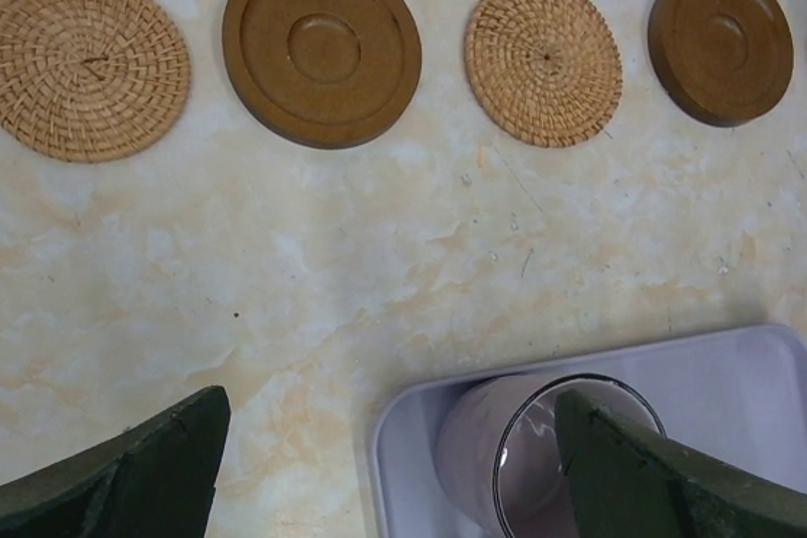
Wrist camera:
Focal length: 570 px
Prompt: Do I correct left or right to get aligned with the woven coaster at (x=80, y=63)?
[a] left
[b] right
Response: [a] left

Prompt: my fingertips and the brown coaster at (x=320, y=55), less than 0.1 m apart?
[a] No
[b] Yes
Response: [a] No

Prompt: find the forward offset of the woven coaster at (x=80, y=63) from the fingertips along the approach axis
[a] 0.046 m
[b] 0.199 m
[c] 0.096 m
Response: [b] 0.199 m

